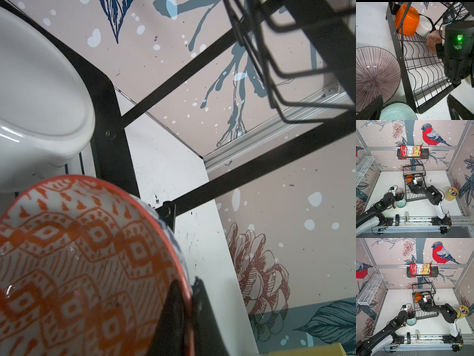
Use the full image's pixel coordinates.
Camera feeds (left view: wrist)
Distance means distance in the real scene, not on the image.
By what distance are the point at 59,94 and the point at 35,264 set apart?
0.105 metres

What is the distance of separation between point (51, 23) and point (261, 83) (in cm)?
42.4

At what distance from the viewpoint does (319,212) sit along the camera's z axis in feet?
1.552

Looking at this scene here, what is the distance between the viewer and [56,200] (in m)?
0.113

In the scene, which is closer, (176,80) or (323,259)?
(176,80)

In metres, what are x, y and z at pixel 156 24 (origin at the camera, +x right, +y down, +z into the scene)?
(-0.034, -0.242, 0.334)

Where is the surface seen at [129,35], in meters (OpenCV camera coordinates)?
(-0.080, -0.226, 0.338)

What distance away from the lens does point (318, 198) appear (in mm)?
481

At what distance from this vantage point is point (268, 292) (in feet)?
1.626

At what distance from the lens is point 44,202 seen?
112 millimetres

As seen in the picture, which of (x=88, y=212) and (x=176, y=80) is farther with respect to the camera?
(x=176, y=80)

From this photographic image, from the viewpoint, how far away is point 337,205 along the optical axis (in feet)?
1.494

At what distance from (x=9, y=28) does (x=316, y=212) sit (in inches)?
23.17

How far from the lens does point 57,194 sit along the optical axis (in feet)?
0.361

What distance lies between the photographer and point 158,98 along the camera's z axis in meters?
0.181

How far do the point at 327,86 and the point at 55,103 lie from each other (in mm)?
628

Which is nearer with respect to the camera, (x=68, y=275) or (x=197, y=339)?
(x=197, y=339)
